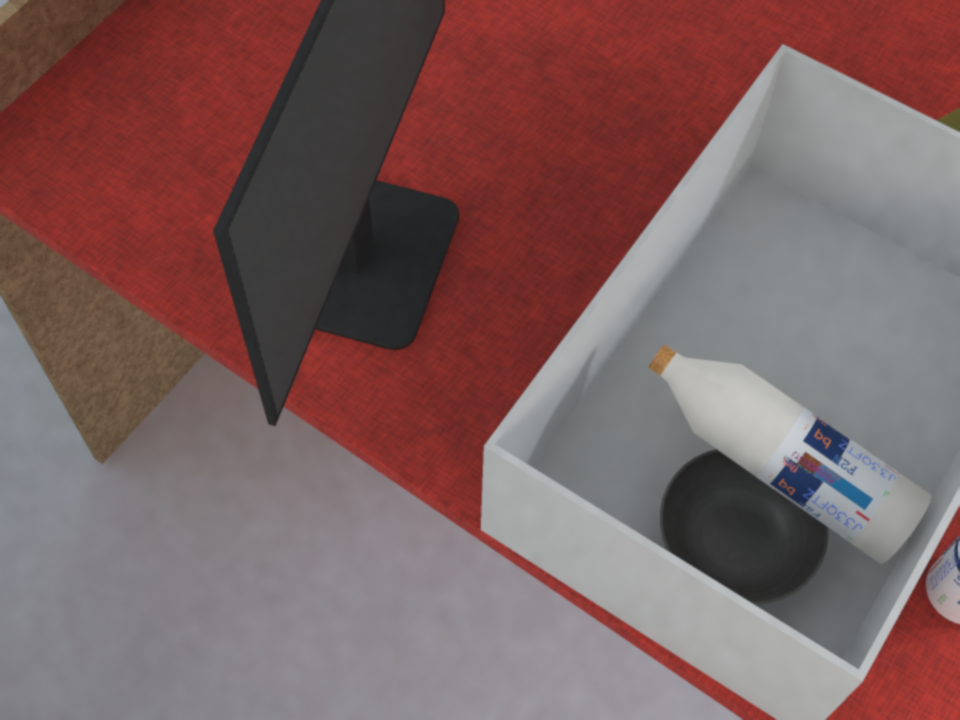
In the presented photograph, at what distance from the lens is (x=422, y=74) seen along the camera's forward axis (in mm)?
1796

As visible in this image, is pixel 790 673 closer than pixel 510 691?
Yes

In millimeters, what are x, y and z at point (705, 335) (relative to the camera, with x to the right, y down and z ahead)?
(265, -29, 1613)

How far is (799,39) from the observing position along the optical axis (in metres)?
1.832

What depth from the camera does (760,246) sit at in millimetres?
1673

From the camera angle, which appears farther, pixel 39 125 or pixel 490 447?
pixel 39 125

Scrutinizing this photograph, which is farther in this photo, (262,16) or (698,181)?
(262,16)

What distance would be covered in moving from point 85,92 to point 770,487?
997 mm

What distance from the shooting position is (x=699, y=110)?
177.4 centimetres

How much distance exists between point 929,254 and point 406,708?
1.174 metres

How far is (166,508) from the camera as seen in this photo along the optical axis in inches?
97.38

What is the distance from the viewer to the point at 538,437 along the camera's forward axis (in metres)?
1.469

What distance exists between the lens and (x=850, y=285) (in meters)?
1.648

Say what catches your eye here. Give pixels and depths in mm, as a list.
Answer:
- monitor (327,194): 1372 mm
- bowl (740,530): 1495 mm

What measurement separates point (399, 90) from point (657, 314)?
399mm

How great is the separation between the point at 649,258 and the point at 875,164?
1.043 feet

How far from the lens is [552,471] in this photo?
60.20 inches

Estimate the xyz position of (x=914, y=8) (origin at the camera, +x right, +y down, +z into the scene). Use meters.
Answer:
(0.588, -0.476, 1.860)
